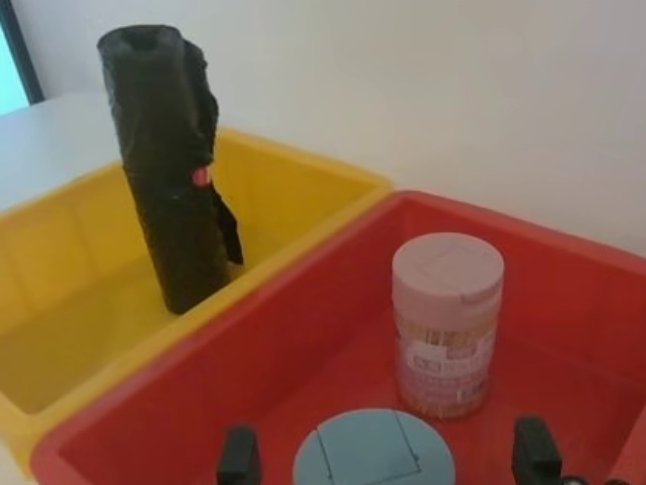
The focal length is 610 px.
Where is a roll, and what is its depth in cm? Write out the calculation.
Pixel: (166, 169)
Opposite edges: (126, 176), (214, 157)
Apparent size = sqrt((214 - 126)^2 + (176 - 157)^2) = 90 px
Physical size: about 4.6 cm
Distance from the camera = focal length * physical size / apparent size = 610 * 4.6 / 90 = 31.2 cm
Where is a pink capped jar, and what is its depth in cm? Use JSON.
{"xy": [448, 326], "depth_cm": 26.2}
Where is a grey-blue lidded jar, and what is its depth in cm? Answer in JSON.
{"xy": [374, 479], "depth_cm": 18.1}
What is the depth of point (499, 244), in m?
0.32
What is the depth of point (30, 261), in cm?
36.4
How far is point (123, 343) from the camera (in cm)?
36.0
